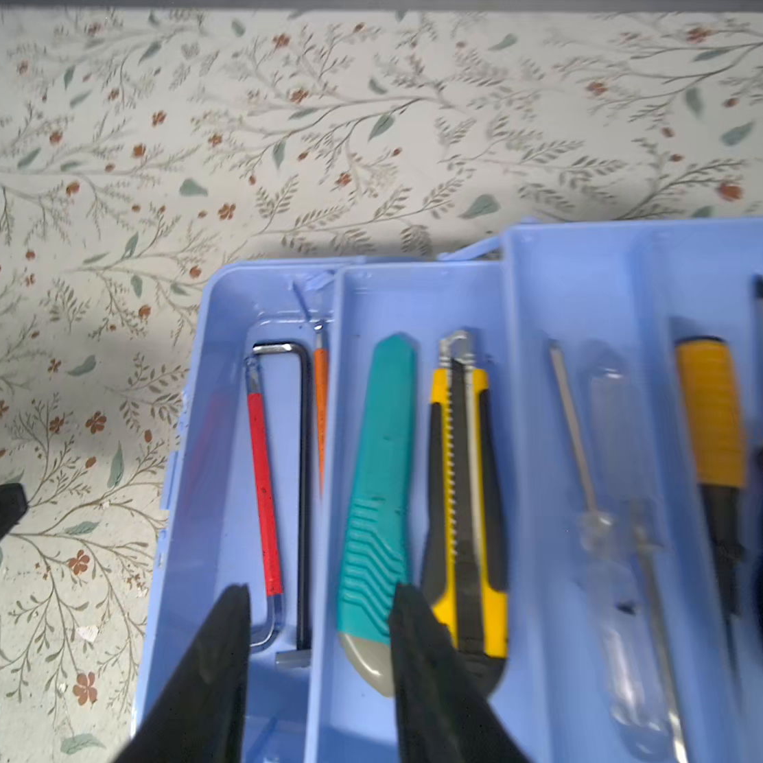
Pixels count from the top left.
how much left or right till im lined up with the red sleeve at (263, 486)
Tell me briefly. Answer: I'd say 3.8 centimeters to the left.
What's the approach distance from the fingertips to the red sleeve at (263, 486)? Tell me briefly. Answer: The red sleeve at (263, 486) is 18.5 centimeters ahead.
